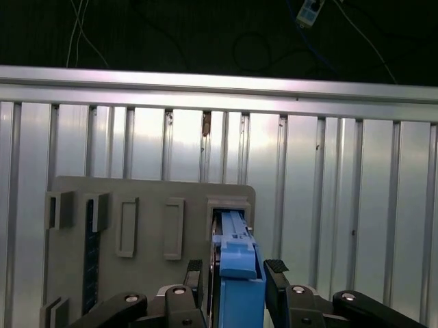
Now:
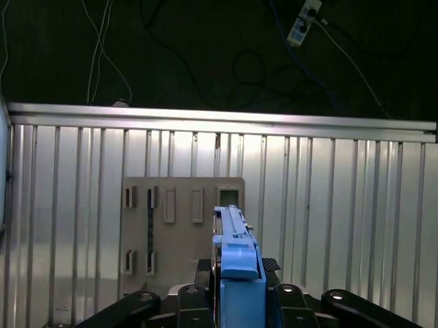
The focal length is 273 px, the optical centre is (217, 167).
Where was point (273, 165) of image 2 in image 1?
[298, 165]
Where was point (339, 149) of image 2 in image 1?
[407, 139]
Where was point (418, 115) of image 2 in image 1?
out of view
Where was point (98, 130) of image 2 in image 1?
[10, 105]
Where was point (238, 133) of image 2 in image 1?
[240, 111]
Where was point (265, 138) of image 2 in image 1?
[284, 120]
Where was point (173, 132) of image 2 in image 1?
[133, 109]
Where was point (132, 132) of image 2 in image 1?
[65, 110]
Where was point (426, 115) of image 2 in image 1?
out of view
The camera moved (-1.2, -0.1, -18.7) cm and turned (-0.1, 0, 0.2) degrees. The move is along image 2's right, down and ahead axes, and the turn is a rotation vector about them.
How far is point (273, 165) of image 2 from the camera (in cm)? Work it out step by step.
In image 1: (298, 165)
Lens distortion: small
With the camera's turn undone = (298, 165) rotated by (0.1, 0, -0.2) degrees = (298, 164)
Shift in x = 298 - 273 = 25 px
Pixels from centre = 298 - 217 = 81 px
Depth = (focal length * move right - pixels from centre * move ahead) / shift = (273 * (-1.2) - 81 * (-18.7)) / 25 = (-327.6 - (-1514.7)) / 25 = 1187.1 / 25 = 47.5 cm
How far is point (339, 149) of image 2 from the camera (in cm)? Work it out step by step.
In image 1: (407, 139)
Lens distortion: small
With the camera's turn undone = (407, 139) rotated by (0.1, 0, -0.2) degrees = (407, 138)
Shift in x = 407 - 339 = 68 px
Pixels from centre = 407 - 217 = 190 px
Depth = (focal length * move right - pixels from centre * move ahead) / shift = (273 * (-1.2) - 190 * (-18.7)) / 68 = (-327.6 - (-3553)) / 68 = 3225.4 / 68 = 47.4 cm
